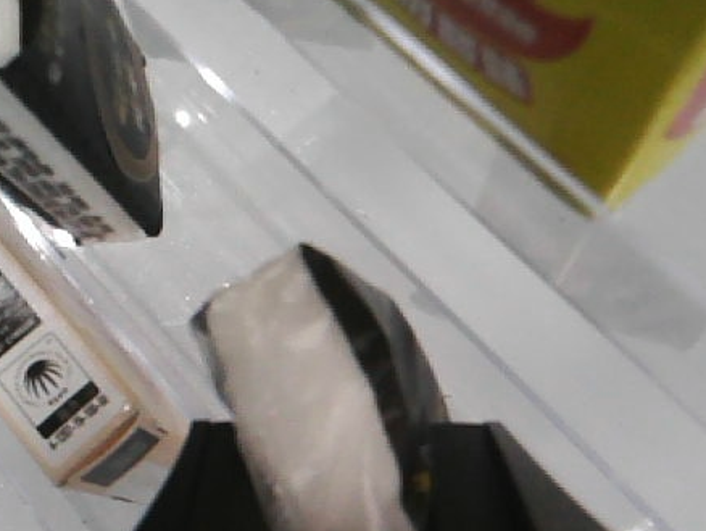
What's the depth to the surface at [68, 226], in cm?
18.5
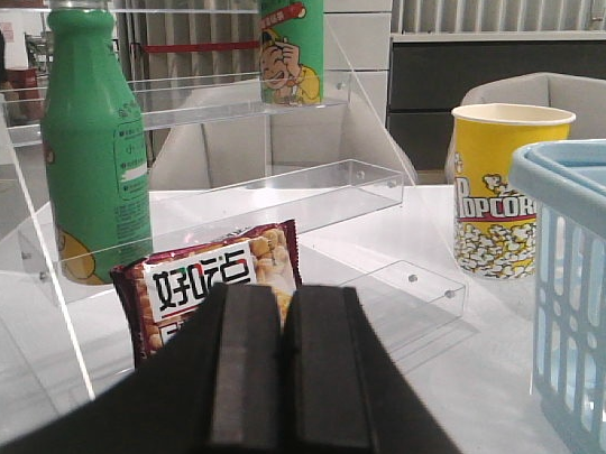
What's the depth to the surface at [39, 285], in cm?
36.6
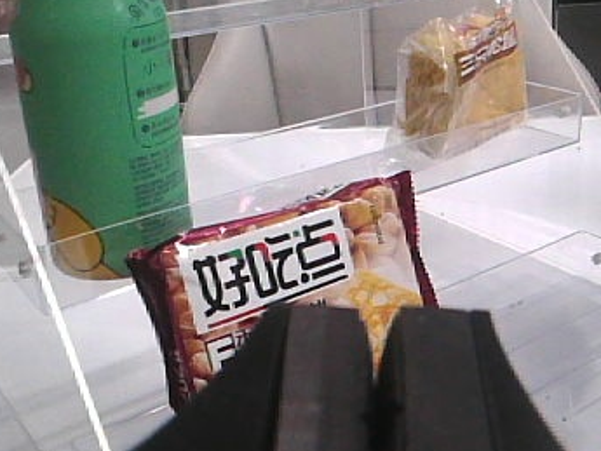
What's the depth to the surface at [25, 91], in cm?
36.9
